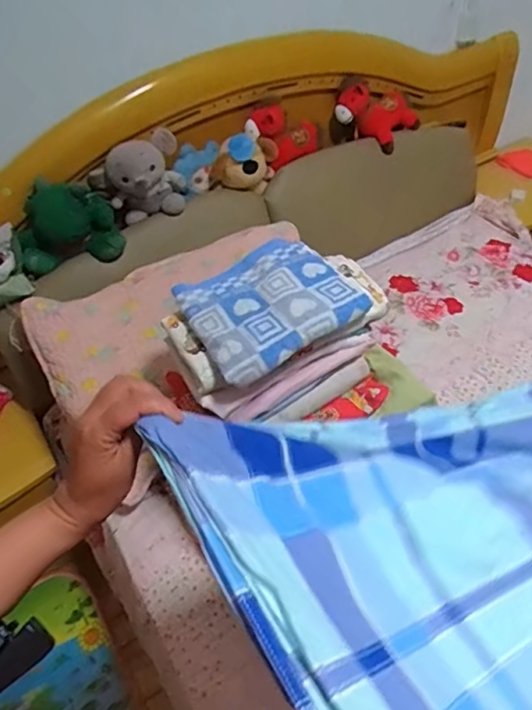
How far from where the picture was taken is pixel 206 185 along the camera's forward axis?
1459 mm

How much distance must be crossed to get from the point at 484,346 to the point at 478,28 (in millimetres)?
1069

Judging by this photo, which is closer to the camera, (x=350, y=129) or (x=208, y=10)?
(x=208, y=10)

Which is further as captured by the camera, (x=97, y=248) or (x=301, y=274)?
(x=97, y=248)

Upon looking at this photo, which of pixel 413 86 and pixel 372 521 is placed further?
pixel 413 86

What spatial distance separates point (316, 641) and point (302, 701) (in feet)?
0.137

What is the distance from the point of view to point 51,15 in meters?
0.912

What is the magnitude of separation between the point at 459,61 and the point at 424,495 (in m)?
1.674

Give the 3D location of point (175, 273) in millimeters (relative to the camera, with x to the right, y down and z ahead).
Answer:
(-202, -183, 1247)

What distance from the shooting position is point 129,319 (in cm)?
121.2

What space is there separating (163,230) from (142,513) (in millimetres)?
712

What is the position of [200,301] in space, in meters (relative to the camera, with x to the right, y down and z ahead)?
(-0.106, -0.086, 0.896)

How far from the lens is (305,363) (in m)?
0.899

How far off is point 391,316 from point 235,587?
1.287 meters

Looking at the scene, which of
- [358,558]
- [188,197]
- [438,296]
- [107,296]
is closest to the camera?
[358,558]

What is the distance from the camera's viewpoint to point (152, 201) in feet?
4.551

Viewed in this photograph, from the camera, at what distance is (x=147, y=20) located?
121.6 centimetres

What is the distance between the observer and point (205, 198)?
1475mm

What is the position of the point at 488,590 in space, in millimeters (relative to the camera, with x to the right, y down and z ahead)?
(214, 226, 533)

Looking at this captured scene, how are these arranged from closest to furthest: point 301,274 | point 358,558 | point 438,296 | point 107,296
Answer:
1. point 358,558
2. point 301,274
3. point 107,296
4. point 438,296

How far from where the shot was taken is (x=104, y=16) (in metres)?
1.080

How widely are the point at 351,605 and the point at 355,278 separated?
1.925 feet

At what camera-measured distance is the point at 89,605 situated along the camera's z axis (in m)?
1.473
